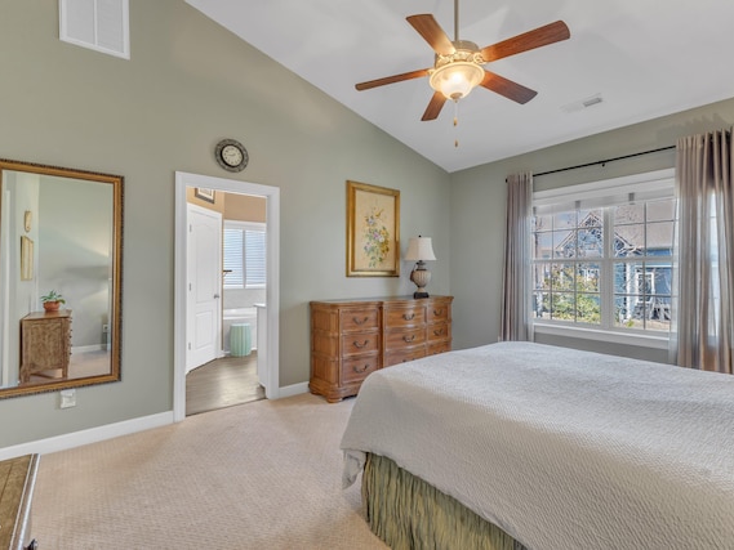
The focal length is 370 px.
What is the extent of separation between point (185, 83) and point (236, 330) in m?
3.59

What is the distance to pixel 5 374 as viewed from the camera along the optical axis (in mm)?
2515

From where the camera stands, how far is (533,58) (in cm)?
289

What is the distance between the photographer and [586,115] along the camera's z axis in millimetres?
3458

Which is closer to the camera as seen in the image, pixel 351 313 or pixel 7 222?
pixel 7 222

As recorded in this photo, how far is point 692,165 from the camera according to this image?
3.03 meters

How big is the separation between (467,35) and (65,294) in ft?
11.8

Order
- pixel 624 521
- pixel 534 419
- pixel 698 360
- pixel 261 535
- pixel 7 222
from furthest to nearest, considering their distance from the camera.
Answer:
1. pixel 698 360
2. pixel 7 222
3. pixel 261 535
4. pixel 534 419
5. pixel 624 521

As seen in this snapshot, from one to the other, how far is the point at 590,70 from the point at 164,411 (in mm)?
4481

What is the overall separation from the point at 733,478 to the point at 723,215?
2.93 metres

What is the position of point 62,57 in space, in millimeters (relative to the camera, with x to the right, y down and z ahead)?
(-2201, -1577, 2670)

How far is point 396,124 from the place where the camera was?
13.9 feet

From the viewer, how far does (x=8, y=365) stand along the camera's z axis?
8.29 feet

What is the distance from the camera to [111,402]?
9.41 ft

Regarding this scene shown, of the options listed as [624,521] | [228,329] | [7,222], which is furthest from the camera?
[228,329]

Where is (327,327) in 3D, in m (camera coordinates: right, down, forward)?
(-0.40, 0.53, 3.68)

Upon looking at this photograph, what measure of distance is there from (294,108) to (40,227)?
238 cm

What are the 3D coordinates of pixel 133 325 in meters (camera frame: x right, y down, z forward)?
(-1.87, 0.40, 2.96)

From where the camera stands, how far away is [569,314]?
402cm

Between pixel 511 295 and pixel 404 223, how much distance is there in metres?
1.57

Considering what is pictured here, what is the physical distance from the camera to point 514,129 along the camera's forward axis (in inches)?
152

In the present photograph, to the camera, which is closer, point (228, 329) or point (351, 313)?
point (351, 313)

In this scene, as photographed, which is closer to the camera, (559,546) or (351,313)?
(559,546)
